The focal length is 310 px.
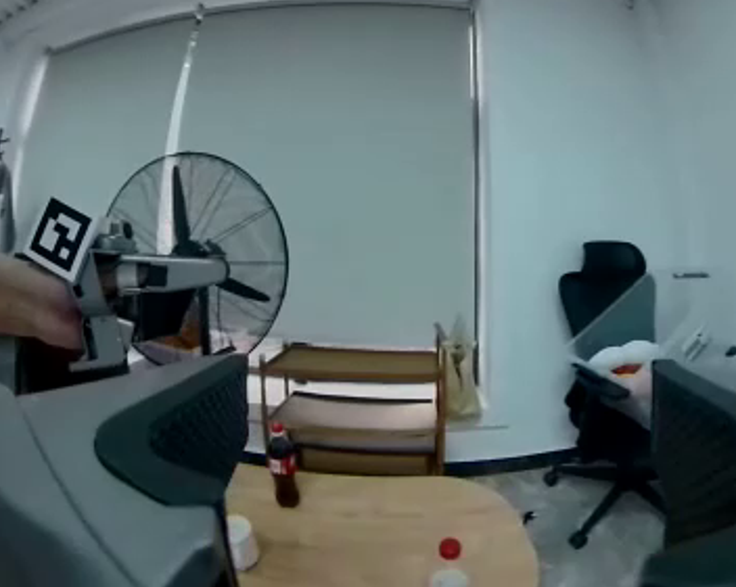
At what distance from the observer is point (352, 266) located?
1.567 m

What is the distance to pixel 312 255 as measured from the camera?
1.586 m

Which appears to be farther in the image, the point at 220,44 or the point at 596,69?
the point at 220,44

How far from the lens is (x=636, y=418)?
0.871 meters

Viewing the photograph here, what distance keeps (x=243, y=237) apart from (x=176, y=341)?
613 mm

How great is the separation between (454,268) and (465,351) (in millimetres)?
405

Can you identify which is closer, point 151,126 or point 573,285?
point 573,285

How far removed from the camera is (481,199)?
1.416 meters

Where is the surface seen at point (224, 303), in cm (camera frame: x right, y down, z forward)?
(-51.7, 5.0, 116.9)

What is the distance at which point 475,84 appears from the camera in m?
1.360

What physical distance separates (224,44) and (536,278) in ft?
7.106

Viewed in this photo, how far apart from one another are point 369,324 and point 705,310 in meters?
1.648

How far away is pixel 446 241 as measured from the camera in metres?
1.494

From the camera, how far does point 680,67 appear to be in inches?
33.08

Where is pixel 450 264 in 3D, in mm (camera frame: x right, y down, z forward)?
(396, -134, 1506)

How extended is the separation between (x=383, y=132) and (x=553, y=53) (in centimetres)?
98.2

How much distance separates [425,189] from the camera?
4.834 ft

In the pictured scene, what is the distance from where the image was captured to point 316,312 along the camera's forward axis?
1616 mm

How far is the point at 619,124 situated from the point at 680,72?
0.489 m

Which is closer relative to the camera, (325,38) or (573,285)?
(573,285)

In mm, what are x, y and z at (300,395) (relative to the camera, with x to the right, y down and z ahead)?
(-308, 460, 1479)
